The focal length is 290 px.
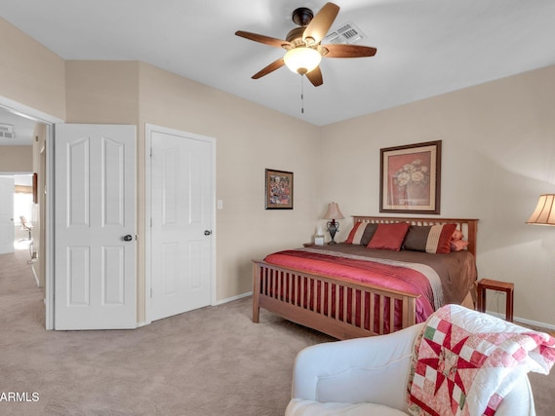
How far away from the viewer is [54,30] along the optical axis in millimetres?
2419

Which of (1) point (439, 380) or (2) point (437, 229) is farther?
(2) point (437, 229)

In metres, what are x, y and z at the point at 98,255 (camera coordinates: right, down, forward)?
(-1.73, 0.46, 2.83)

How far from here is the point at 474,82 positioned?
3.23 metres

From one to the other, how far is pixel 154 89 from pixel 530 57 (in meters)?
3.65

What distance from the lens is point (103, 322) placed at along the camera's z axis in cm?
282

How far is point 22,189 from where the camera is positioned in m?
9.63

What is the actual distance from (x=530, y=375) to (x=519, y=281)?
1285 mm

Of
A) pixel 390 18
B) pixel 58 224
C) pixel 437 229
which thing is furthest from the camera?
pixel 437 229

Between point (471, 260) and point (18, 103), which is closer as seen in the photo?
point (18, 103)

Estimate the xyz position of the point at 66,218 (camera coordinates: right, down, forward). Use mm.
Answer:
(-2002, 104, 2792)

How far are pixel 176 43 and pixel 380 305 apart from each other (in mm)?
2752

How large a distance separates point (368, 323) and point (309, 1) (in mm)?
2347

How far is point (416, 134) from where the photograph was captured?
383cm

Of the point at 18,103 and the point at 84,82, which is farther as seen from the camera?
the point at 84,82

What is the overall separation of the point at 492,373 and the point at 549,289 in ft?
9.51

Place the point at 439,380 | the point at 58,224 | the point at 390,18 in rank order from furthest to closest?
the point at 58,224, the point at 390,18, the point at 439,380

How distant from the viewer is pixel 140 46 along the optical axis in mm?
2632

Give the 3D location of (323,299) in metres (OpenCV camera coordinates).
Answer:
(0.39, 0.78, 2.46)

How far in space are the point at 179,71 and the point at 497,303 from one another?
4304 mm

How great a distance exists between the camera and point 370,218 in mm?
4279

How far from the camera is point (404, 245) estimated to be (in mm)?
3371

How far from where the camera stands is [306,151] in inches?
189
